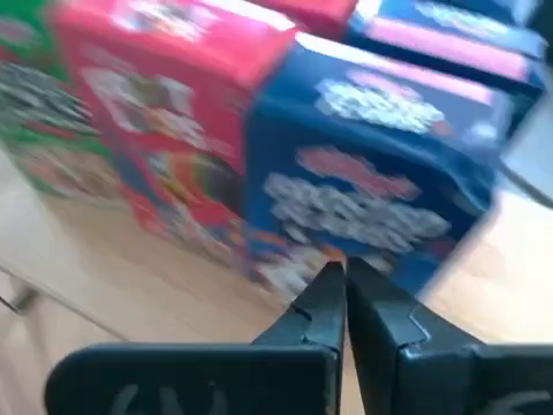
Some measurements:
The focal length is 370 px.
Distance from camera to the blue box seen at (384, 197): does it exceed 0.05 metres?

Yes

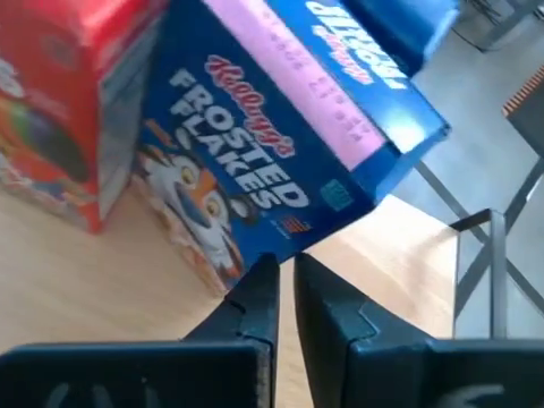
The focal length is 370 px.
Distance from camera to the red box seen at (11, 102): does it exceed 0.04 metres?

Yes

